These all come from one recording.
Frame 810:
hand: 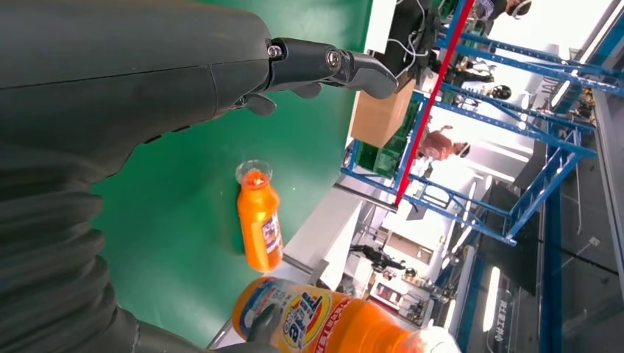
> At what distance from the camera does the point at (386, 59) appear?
89.1 centimeters
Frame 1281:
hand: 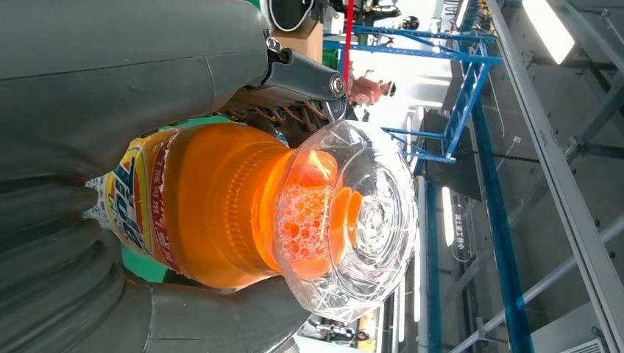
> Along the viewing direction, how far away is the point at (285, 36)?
91.8 centimeters
